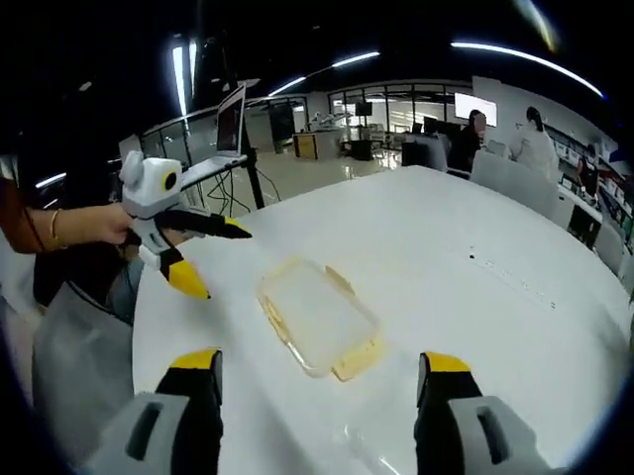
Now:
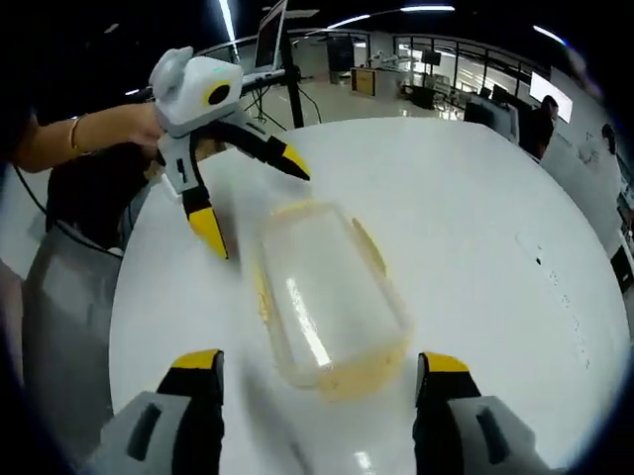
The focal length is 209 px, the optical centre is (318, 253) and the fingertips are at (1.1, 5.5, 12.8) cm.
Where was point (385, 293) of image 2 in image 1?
[358, 307]
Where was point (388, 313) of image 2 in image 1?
[363, 318]
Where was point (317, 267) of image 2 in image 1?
[307, 302]
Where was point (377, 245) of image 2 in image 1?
[346, 279]
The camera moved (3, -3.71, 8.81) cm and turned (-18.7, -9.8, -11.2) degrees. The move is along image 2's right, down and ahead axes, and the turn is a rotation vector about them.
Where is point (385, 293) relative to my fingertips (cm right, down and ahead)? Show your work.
Match in image 1: (358, 307)
Lens distortion: small
With the camera's turn undone = (358, 307) rotated by (18.7, 9.8, 11.2) degrees = (390, 249)
Parallax in y = 249 - 293 = -44 px
Pixels from centre = 249 - 253 = -4 px
Depth = (focal length · move down - pixels from centre · move ahead) / parallax = (209 · (-3.71) - (-4) · 8.81) / (-44) = (-775.39 - (-35.24)) / (-44) = -740.15 / (-44) = 16.8 cm
Right of the camera ≈ 5.7 cm
Down from the camera ≈ 3.4 cm
Offset = (right, down, depth) - fingertips = (5.7, 3.4, 16.8) - (1.1, 5.5, 12.8) = (4.6, -2.1, 4.0) cm
Between the fingers? no
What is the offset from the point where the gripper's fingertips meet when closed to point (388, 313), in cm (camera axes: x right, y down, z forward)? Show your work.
Match in image 1: (363, 318)
Lens distortion: small
With the camera's turn undone = (363, 318) rotated by (18.7, 9.8, 11.2) degrees = (392, 260)
Parallax in y = 260 - 313 = -53 px
Pixels from centre = 260 - 253 = 7 px
Depth = (focal length · move down - pixels from centre · move ahead) / parallax = (209 · (-3.71) - 7 · 8.81) / (-53) = (-775.39 - 61.67) / (-53) = -837.06 / (-53) = 15.8 cm
Right of the camera ≈ 5.7 cm
Down from the camera ≈ 4.9 cm
Offset = (right, down, depth) - fingertips = (5.7, 4.9, 15.8) - (1.1, 5.5, 12.8) = (4.6, -0.6, 3.0) cm
Between the fingers? no
